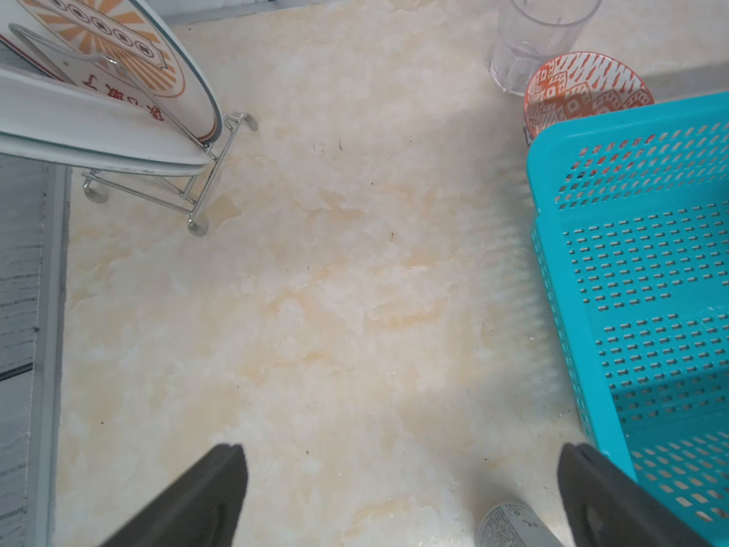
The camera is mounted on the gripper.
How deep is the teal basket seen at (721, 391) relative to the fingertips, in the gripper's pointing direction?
0.150 meters forward.
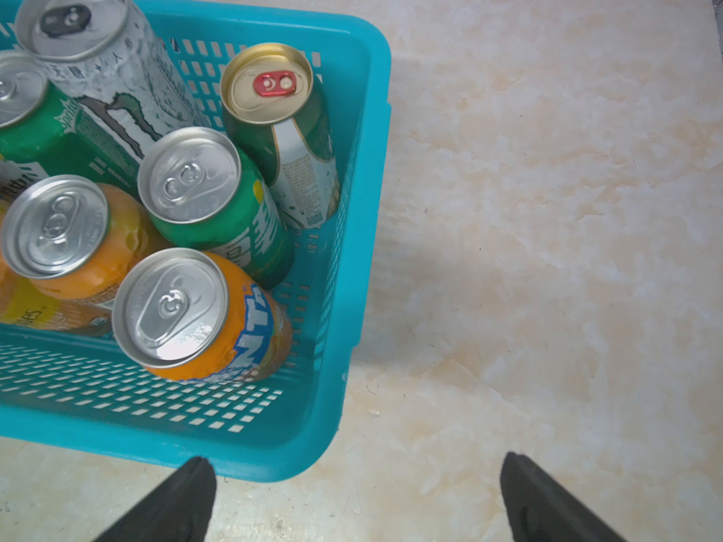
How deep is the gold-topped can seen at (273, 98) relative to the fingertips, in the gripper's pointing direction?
0.132 meters forward.
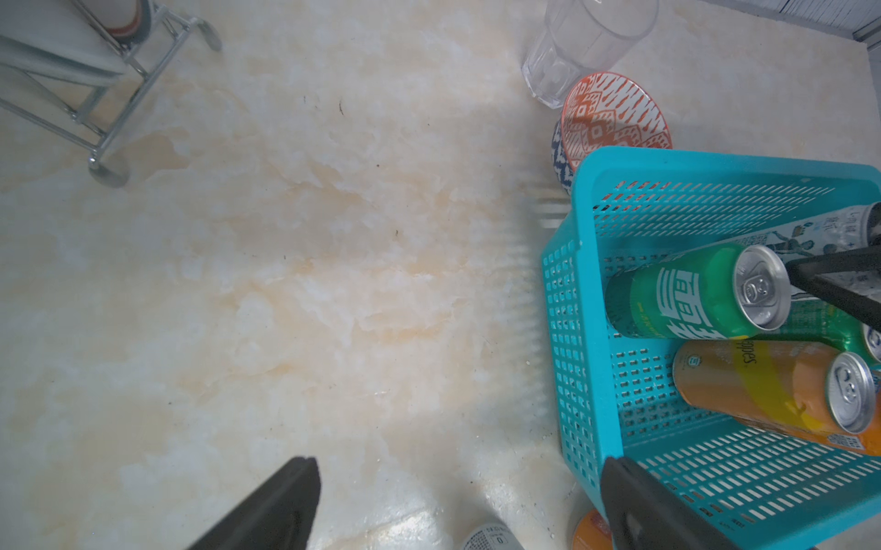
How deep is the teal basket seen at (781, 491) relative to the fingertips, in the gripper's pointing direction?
0.088 meters forward.
